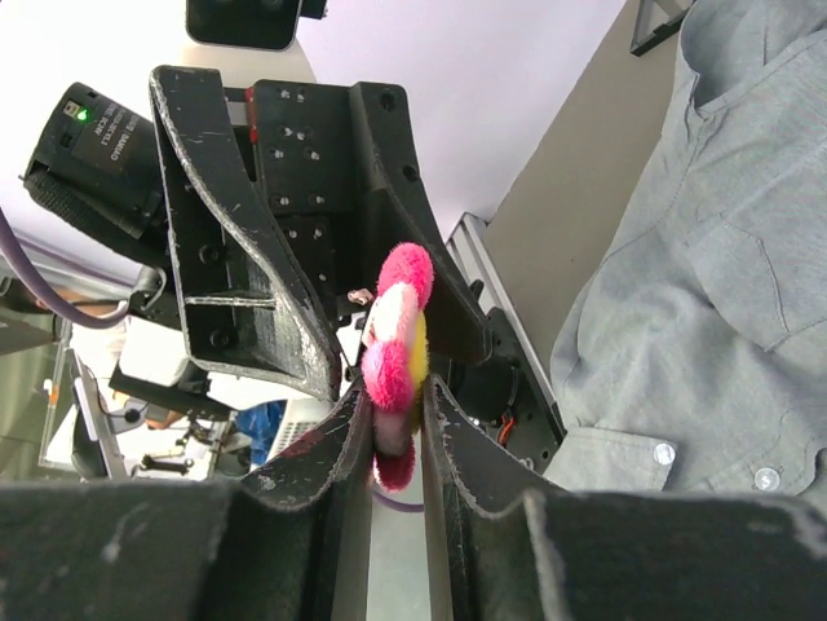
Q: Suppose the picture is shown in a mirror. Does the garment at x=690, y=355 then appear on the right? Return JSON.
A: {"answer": "no"}
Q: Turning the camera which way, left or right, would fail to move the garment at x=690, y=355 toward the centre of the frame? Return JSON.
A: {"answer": "left"}
